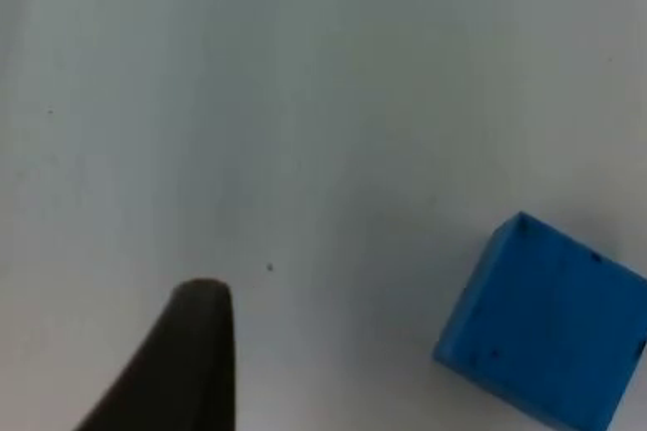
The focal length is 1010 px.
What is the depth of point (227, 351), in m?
0.110
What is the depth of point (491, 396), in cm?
34.5
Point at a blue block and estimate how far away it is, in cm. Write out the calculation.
Position in the image: (551, 323)
Edge pixels: (512, 404), (591, 252)
Span in the image = sqrt((591 - 512)**2 + (404 - 252)**2) = 171 px
Actual span ~ 5.1 cm
Depth = focal length * actual span / span in the image = 1010 * 5.1 / 171 = 30.1 cm
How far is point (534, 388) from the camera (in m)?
0.297
